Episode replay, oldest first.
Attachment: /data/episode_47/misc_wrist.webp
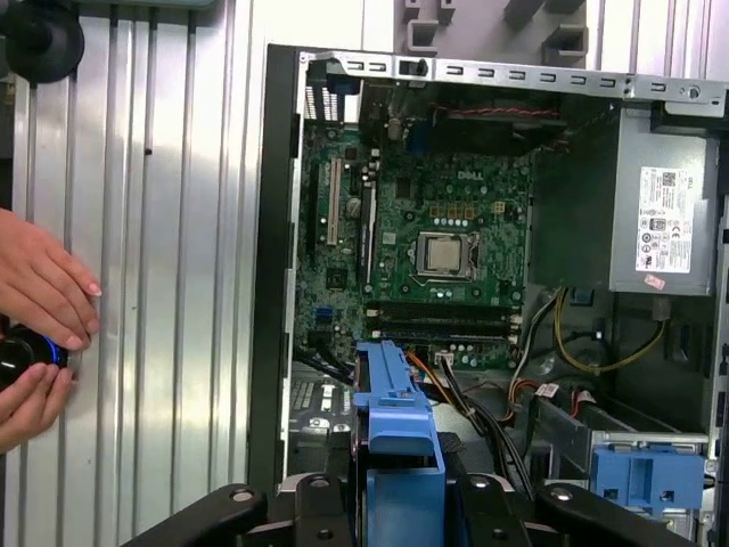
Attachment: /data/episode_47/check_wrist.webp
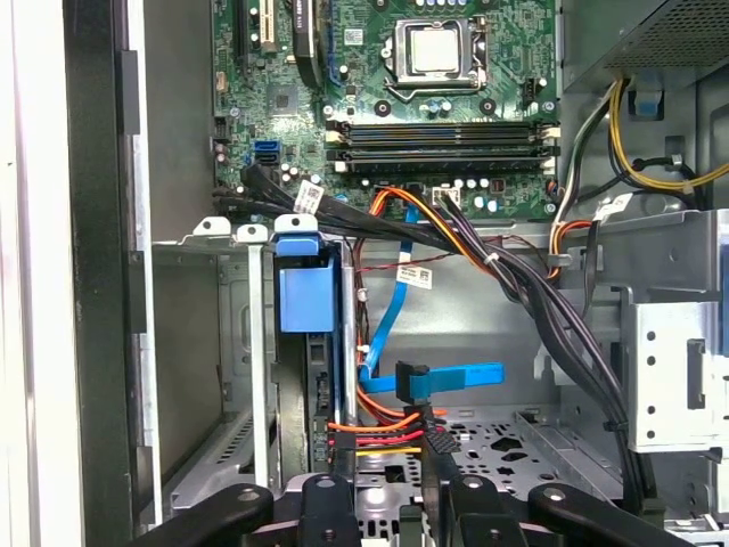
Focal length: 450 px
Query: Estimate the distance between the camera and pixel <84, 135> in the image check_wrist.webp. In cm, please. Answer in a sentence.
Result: The camera is separated from pixel <84, 135> in the image check_wrist.webp by 16.7cm.
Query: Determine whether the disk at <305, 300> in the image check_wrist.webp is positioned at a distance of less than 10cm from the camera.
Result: No
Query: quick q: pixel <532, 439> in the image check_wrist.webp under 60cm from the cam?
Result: Yes
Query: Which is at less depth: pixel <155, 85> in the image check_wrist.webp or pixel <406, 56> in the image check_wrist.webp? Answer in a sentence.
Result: Of pixel <155, 85> in the image check_wrist.webp and pixel <406, 56> in the image check_wrist.webp, the one in front from the camera's view is pixel <155, 85> in the image check_wrist.webp.
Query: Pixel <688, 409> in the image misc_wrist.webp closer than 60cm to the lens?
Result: Yes
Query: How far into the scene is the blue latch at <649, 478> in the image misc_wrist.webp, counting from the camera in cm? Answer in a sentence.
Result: In camera coordinates, the blue latch at <649, 478> in the image misc_wrist.webp has a depth of 33.0cm.
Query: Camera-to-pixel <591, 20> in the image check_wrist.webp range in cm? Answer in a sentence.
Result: Relative to the camera, pixel <591, 20> in the image check_wrist.webp sits at a depth of 29.2cm.
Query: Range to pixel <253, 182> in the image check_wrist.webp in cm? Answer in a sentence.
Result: Pixel <253, 182> in the image check_wrist.webp is at a depth of 27.5cm.
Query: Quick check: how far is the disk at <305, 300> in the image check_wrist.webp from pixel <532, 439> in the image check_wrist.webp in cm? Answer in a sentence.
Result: The distance separating the disk at <305, 300> in the image check_wrist.webp and pixel <532, 439> in the image check_wrist.webp is roughly 20.5cm.
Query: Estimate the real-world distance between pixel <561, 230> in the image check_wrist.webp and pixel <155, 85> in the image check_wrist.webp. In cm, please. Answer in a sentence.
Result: A straight line from pixel <561, 230> in the image check_wrist.webp to pixel <155, 85> in the image check_wrist.webp would be 26.1cm long.
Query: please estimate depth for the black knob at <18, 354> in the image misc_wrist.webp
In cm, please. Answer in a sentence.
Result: The photo places the black knob at <18, 354> in the image misc_wrist.webp at a depth of 43.0cm.
